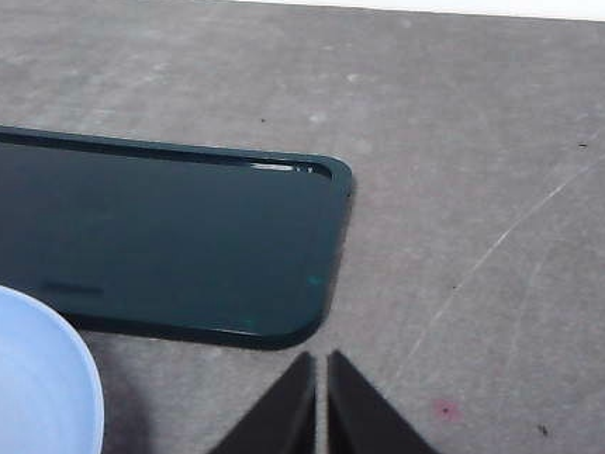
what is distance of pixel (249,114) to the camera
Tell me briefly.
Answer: Pixel (249,114) sits about 18.5 inches away.
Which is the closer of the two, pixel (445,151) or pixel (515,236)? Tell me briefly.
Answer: I'd say pixel (515,236).
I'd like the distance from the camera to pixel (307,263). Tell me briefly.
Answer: Depth: 12.5 inches.
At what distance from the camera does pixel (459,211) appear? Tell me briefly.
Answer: I'd say 14.5 inches.
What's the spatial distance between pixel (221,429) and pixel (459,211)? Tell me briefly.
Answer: Close to 7.6 inches.
